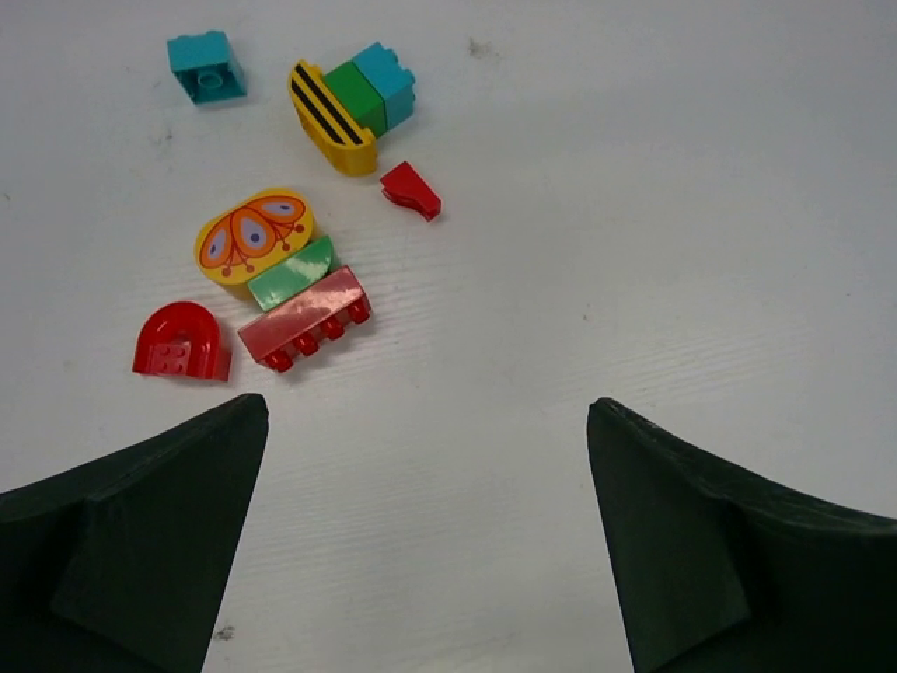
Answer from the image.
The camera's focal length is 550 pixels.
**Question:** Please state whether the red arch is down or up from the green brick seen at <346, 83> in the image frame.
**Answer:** Down.

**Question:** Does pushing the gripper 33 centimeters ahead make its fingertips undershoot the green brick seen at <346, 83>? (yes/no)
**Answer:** No.

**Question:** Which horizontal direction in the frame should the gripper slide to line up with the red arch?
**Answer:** Left.

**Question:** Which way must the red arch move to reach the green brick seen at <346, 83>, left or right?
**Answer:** Right.

